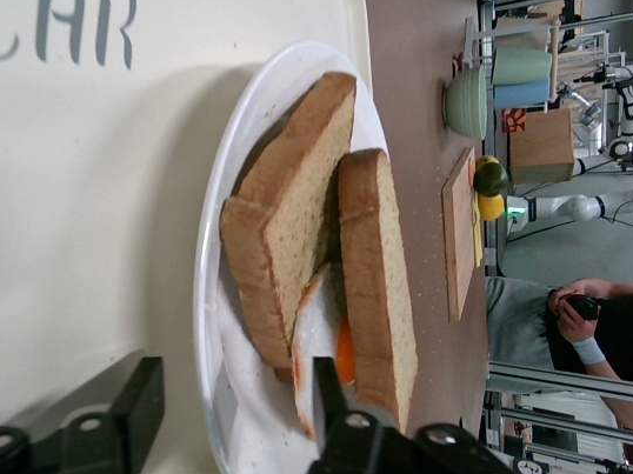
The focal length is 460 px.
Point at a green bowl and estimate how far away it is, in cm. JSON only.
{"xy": [465, 95], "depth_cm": 71.2}
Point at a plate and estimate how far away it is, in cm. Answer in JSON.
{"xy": [260, 446], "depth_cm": 19.9}
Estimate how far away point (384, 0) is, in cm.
45.6
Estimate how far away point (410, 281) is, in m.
0.530
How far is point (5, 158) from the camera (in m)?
0.123
